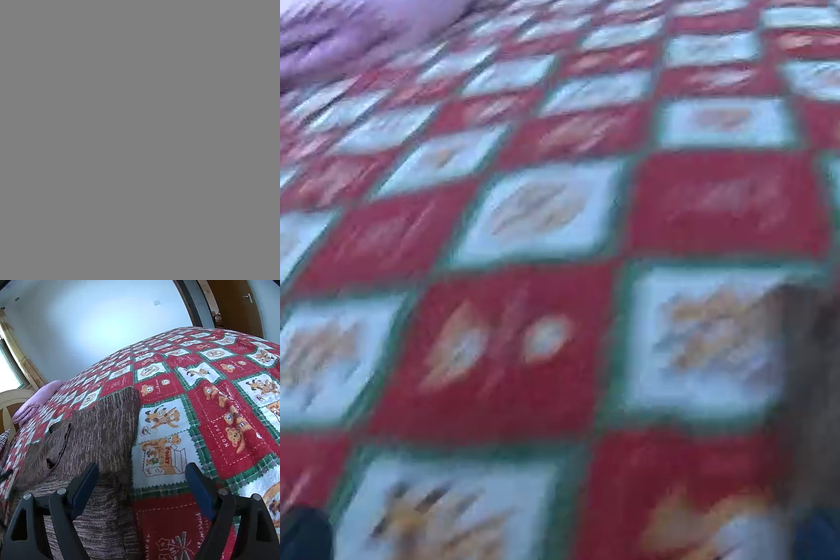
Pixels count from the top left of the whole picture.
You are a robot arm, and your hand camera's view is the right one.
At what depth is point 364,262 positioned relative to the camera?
328 mm

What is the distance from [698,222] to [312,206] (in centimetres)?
28.0

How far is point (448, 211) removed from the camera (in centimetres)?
34.6

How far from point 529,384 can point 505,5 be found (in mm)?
877

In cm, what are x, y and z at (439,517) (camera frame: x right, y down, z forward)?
(-4.0, 7.7, 18.2)

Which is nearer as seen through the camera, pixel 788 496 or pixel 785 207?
pixel 788 496

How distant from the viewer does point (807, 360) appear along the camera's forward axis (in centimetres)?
18.5

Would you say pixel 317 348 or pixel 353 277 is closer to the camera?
pixel 317 348

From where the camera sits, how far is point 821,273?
9.40 inches

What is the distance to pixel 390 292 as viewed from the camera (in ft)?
0.974

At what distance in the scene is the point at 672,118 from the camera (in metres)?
0.381

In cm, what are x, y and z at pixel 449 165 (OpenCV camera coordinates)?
(-7.5, -7.9, 39.8)

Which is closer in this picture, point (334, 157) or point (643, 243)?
point (643, 243)

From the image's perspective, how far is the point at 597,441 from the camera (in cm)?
19.3

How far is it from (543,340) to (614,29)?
0.506 meters

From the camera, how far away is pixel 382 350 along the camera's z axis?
0.861 ft

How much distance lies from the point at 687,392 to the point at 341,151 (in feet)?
1.329
